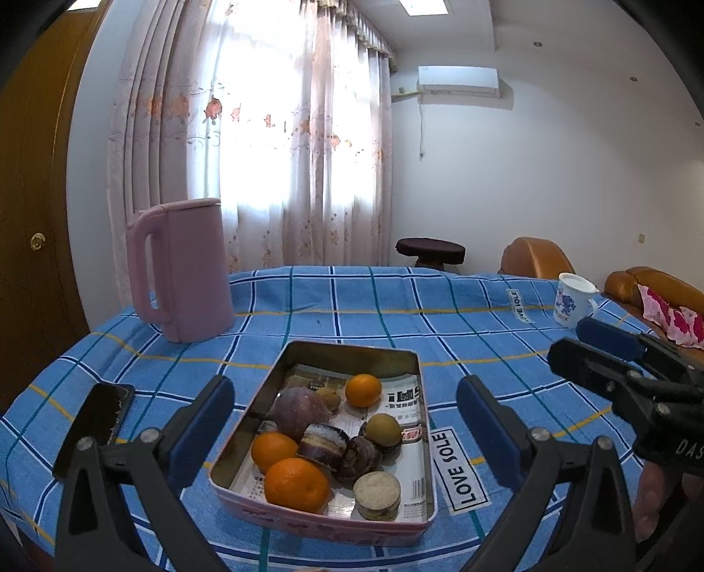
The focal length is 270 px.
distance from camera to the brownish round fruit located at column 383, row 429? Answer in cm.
I'd estimate 19.1 cm.
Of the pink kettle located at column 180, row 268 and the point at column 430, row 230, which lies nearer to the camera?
Pretty sure it's the pink kettle located at column 180, row 268.
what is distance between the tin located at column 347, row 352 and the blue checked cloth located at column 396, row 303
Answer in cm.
That's roughly 21.7 cm.
